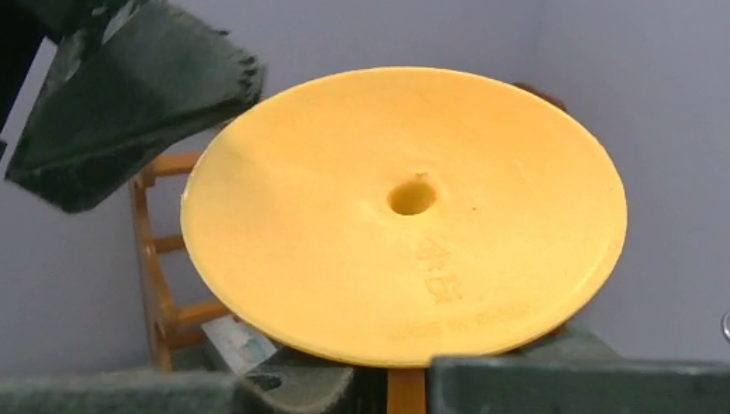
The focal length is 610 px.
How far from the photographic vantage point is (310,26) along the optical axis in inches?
26.47

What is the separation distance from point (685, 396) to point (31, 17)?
20.0cm

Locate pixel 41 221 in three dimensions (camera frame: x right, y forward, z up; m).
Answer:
(-0.315, 0.643, -0.014)

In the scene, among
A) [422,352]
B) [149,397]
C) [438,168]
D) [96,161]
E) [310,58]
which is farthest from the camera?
[310,58]

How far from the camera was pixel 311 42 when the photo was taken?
2.234ft

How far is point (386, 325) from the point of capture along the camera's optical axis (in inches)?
3.45

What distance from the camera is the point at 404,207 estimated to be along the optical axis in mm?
115

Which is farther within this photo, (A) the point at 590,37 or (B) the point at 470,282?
(A) the point at 590,37

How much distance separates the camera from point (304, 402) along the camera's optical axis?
0.042 metres

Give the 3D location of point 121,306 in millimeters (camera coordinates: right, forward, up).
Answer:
(-269, 723, -111)

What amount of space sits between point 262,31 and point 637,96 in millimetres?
445

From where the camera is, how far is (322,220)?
10.7cm

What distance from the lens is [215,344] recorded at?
70.4cm

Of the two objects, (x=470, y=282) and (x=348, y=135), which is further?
(x=348, y=135)

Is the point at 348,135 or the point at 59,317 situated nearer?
the point at 348,135

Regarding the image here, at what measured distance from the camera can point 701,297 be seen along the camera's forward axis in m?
0.677

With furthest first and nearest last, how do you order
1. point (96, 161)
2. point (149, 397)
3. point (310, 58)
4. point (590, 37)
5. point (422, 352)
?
point (590, 37)
point (310, 58)
point (96, 161)
point (422, 352)
point (149, 397)

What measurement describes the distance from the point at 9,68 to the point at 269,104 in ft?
0.338

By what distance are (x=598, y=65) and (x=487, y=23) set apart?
154mm

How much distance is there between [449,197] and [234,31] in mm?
578

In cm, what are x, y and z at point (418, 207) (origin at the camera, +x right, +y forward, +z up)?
(1.0, 11.5, 0.0)

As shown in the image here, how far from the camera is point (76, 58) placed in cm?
17.8

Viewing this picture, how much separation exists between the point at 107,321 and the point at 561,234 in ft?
2.335
